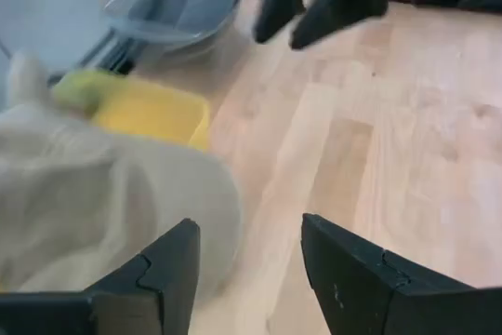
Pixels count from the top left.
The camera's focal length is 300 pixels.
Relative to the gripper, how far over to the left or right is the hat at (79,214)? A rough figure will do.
Left by 10 centimetres.
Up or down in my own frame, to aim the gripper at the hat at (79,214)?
Down.
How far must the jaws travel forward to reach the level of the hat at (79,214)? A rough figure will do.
Around 7 centimetres.
